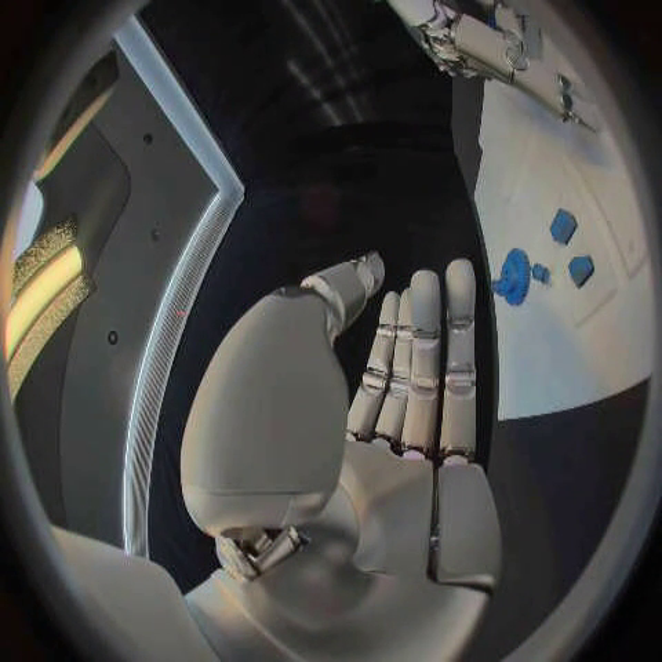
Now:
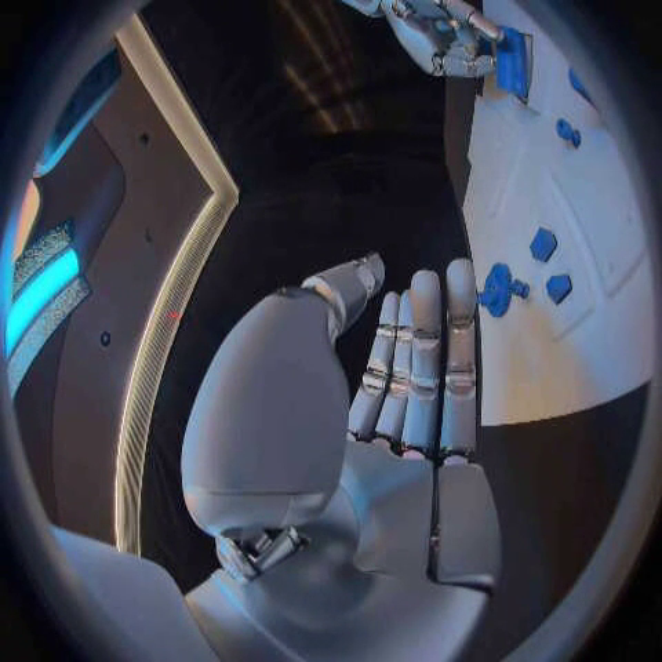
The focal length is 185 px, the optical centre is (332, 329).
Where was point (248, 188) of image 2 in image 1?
[254, 184]
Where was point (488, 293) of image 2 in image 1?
[505, 280]
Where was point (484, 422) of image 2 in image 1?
[500, 416]
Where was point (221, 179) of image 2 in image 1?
[226, 177]
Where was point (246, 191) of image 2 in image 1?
[251, 187]
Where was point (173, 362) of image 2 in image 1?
[180, 359]
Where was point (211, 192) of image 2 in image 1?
[216, 189]
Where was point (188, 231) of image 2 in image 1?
[194, 229]
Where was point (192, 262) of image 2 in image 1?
[198, 260]
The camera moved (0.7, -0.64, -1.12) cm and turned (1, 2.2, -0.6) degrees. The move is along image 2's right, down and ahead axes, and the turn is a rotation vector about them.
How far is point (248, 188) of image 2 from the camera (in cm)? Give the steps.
In image 1: (254, 184)
Lens distortion: too large to triangulate
Estimated depth ≈ 160.3 cm
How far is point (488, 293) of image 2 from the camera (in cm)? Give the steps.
In image 1: (505, 280)
Lens distortion: too large to triangulate
Estimated depth ≈ 19.3 cm
